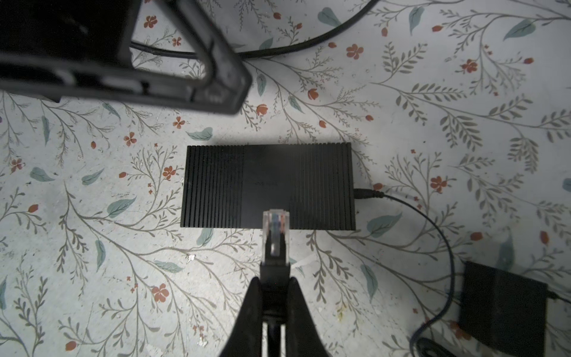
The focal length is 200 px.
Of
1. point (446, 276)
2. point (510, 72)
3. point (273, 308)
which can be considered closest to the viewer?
point (273, 308)

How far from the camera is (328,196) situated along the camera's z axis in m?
0.16

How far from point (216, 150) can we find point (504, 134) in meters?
0.25

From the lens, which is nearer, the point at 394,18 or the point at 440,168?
the point at 440,168

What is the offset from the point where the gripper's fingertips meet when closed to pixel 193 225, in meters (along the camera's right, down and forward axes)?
(-0.066, -0.011, 0.070)

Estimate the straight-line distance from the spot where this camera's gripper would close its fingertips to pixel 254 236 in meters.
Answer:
0.09

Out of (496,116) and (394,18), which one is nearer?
(496,116)

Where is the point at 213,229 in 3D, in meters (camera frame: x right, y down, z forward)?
(-0.058, 0.048, 0.187)

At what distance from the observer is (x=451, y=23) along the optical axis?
0.657 feet

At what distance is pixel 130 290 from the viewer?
0.18m

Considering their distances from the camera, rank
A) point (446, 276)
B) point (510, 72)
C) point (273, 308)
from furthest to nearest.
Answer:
point (510, 72) → point (446, 276) → point (273, 308)

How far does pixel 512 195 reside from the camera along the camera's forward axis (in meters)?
0.17

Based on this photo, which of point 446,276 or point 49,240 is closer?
point 446,276

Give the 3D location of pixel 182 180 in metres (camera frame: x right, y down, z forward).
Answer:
(-0.092, 0.006, 0.198)

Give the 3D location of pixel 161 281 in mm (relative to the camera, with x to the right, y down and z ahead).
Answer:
(-104, 92, 183)

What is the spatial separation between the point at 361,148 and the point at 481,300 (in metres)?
0.13

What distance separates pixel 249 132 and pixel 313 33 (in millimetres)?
122

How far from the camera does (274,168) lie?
0.17 m

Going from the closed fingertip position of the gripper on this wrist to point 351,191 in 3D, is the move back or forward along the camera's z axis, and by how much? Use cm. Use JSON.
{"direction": "forward", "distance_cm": 6.1}

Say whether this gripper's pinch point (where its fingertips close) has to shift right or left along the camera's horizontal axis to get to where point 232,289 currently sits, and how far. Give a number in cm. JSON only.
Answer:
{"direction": "left", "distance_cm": 3.7}

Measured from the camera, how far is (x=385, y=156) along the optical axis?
0.18 m

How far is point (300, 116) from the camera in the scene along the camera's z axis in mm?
198

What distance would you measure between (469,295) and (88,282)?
1.074 feet

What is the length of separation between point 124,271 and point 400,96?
304mm

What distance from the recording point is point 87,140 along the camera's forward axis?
0.22 m

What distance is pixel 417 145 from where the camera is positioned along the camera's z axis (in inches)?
7.19

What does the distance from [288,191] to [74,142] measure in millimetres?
240
